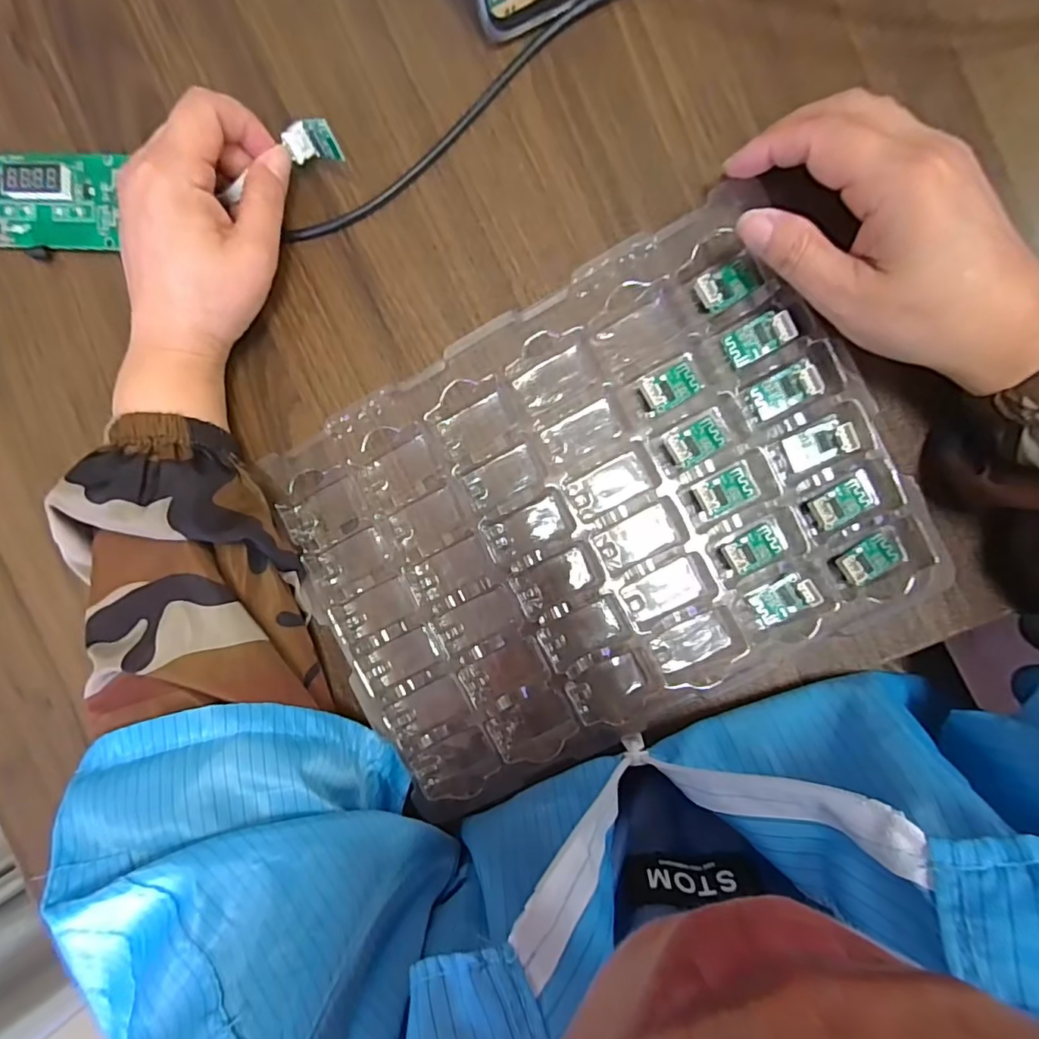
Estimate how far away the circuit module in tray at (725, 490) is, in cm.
27.2
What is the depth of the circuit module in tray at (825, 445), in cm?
26.4
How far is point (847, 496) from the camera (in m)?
0.263
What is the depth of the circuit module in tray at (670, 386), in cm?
27.0
